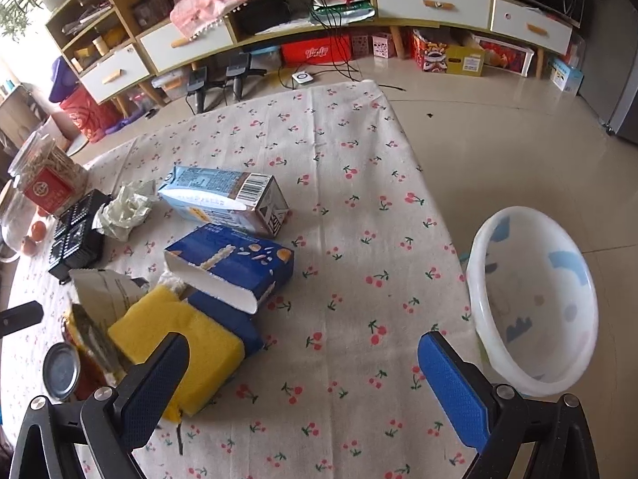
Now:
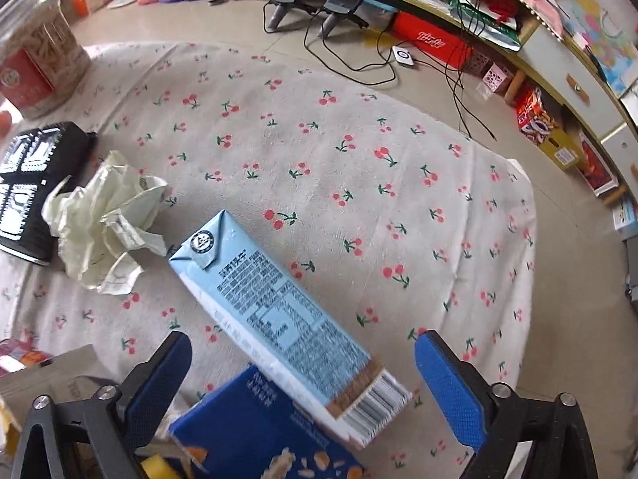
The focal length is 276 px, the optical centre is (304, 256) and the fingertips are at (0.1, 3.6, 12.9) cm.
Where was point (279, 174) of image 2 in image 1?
[207, 159]
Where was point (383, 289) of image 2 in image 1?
[272, 170]
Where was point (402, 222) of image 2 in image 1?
[273, 142]
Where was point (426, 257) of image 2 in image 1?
[291, 146]
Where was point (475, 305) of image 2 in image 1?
[339, 151]
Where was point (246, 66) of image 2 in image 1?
[176, 128]
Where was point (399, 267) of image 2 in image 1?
[277, 158]
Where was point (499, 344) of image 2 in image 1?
[381, 163]
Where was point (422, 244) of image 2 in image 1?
[287, 143]
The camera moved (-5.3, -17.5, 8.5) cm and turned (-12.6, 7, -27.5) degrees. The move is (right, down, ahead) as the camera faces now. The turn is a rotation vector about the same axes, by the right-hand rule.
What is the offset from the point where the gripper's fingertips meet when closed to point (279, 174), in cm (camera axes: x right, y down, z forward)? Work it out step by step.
In image 1: (207, 159)
Lens distortion: too large to triangulate
Depth ≈ 17.2 cm
Right of the camera ≈ -1.6 cm
Down from the camera ≈ -5.3 cm
From the fingertips = (right, down, depth) - fingertips = (-1.6, -5.3, 17.2) - (0.1, 3.6, 12.9) = (-1.7, -8.9, 4.3) cm
Would the fingertips close on that exact spot? no
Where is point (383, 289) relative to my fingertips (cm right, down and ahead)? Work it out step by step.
In image 1: (272, 170)
Lens distortion: small
Corrected for the turn = (272, 170) rotated by (12.6, -7, 27.5) degrees = (298, 83)
Parallax in y = 83 - 289 = -206 px
Pixels from centre = 83 - 256 = -173 px
Depth = (focal length × move down - pixels from centre × move ahead) / parallax = (276 × (-17.5) - (-173) × 8.5) / (-206) = (-4830 - (-1470.5)) / (-206) = -3359.5 / (-206) = 16.3 cm
Right of the camera ≈ 4.9 cm
Down from the camera ≈ 2.1 cm
From the fingertips = (right, down, depth) - fingertips = (4.9, 2.1, 16.3) - (0.1, 3.6, 12.9) = (4.8, -1.5, 3.4) cm
Would the fingertips close on that exact spot? no
